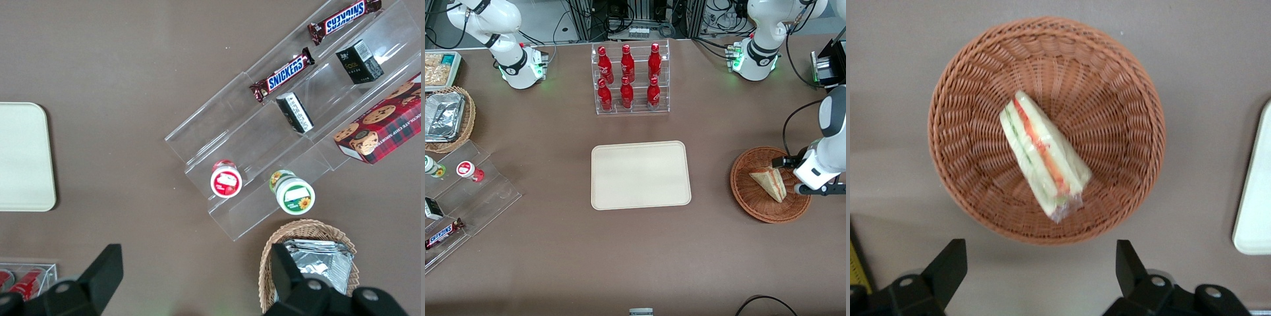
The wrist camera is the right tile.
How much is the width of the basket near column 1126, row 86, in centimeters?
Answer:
Looks like 28.6 cm.
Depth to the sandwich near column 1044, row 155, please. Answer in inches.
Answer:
Its depth is about 10.7 in.
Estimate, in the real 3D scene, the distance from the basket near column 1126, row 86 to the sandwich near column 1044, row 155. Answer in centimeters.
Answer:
It comes to 12.8 cm.
